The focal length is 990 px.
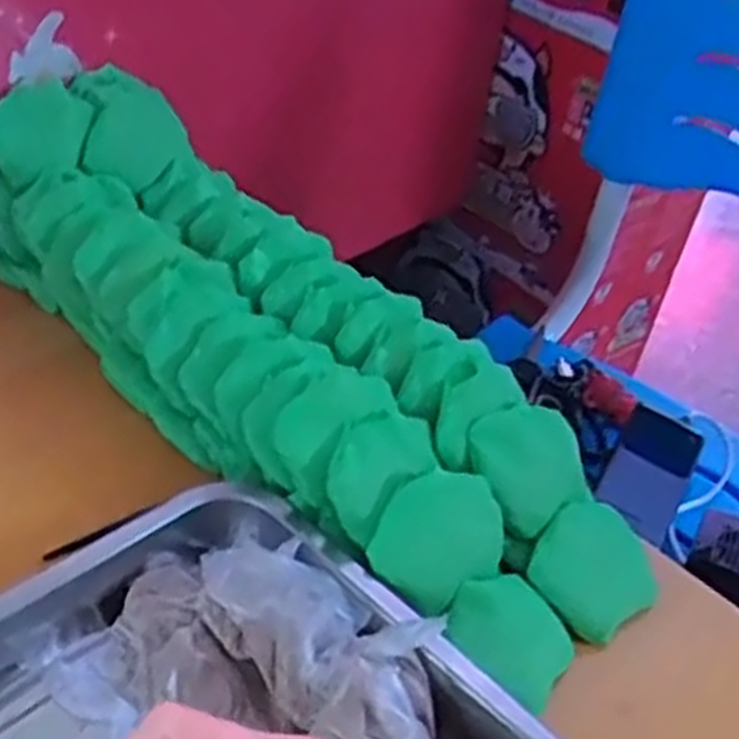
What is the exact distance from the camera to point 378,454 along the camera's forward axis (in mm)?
508

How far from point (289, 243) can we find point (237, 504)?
193 millimetres

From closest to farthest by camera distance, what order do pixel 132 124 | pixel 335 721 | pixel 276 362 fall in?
pixel 335 721
pixel 276 362
pixel 132 124

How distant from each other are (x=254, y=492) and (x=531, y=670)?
0.170 metres

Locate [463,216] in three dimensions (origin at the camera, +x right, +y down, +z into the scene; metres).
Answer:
(0.134, -0.219, 1.418)

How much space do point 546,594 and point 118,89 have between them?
493mm

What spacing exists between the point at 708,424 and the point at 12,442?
20.98 inches

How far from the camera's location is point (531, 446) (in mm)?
555

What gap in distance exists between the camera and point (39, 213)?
0.680 meters

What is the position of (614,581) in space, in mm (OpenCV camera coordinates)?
(131, 114, 542)

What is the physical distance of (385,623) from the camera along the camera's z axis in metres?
0.467

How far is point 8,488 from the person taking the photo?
1.883 ft

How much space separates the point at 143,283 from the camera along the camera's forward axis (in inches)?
23.99

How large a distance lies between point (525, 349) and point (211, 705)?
0.510 metres

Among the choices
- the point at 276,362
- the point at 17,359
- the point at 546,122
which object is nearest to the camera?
the point at 276,362

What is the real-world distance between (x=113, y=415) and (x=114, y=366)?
1.68 inches

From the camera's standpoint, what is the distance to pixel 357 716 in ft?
1.395

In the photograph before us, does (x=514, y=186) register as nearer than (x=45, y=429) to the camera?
No

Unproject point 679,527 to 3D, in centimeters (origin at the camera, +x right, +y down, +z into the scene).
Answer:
(23.6, 12.0, 76.8)

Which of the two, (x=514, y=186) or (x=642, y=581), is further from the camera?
(x=514, y=186)

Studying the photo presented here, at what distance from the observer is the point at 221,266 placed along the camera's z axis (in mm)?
616

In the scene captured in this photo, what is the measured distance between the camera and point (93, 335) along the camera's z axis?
0.642 meters
